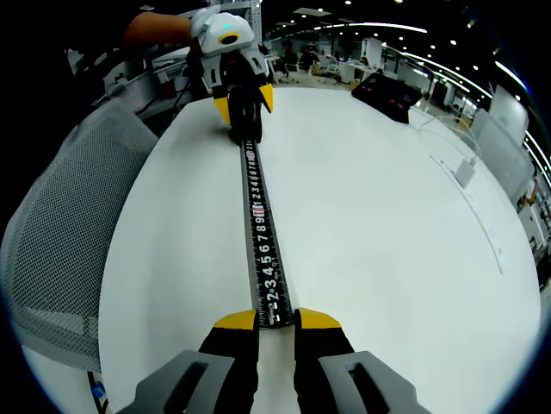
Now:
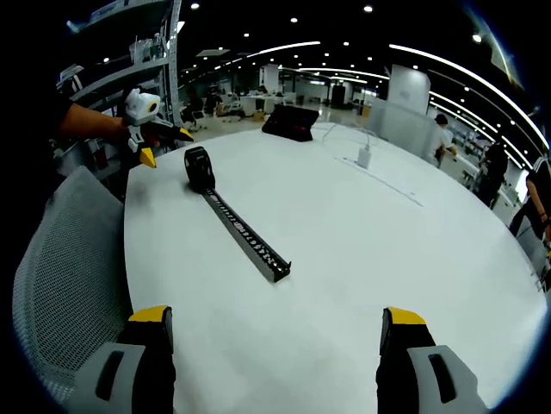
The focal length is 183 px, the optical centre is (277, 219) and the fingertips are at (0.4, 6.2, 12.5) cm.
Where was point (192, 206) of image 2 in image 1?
[224, 159]
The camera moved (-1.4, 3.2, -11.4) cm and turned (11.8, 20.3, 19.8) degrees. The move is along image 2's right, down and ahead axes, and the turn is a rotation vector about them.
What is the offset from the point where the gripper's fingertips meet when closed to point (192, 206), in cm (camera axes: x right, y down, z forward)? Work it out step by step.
Same point in image 1: (224, 159)
Lens distortion: small
Without the rotation = (224, 159) rotated by (-11.8, -20.3, -19.8) degrees = (132, 227)
Disparity in x = 132 − 192 = -60 px
Pixels from centre = 132 − 277 = -145 px
Depth = (focal length × move right − pixels from centre × move ahead) / disparity = (183 × (-1.4) − (-145) × (-11.4)) / (-60) = (-256.2 − 1653) / (-60) = -1909.2 / (-60) = 31.8 cm
Right of the camera ≈ -16.1 cm
Down from the camera ≈ -2.4 cm
Offset = (right, down, depth) − fingertips = (-16.1, -2.4, 31.8) − (0.4, 6.2, 12.5) = (-16.5, -8.6, 19.3) cm
Between the fingers? no
